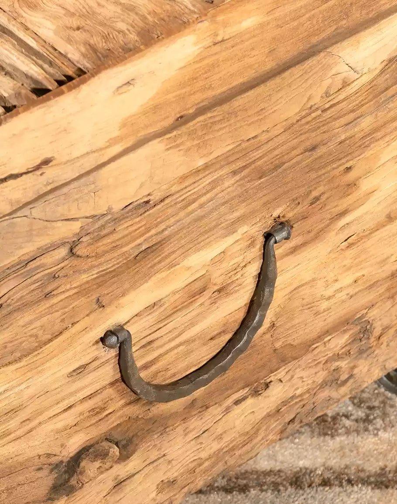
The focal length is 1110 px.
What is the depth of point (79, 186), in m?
0.59
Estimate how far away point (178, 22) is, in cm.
58.6
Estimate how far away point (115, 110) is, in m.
0.58
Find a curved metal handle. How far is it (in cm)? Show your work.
Pixel: (221, 356)
Opposite edges: (135, 392), (290, 233)
Size in pixels = sqrt((290 - 135)^2 + (392 - 233)^2) = 222 px
Actual size ≈ 14.0 cm
Depth = focal length * actual size / size in pixels = 1110 * 14.0 / 222 = 70.0 cm
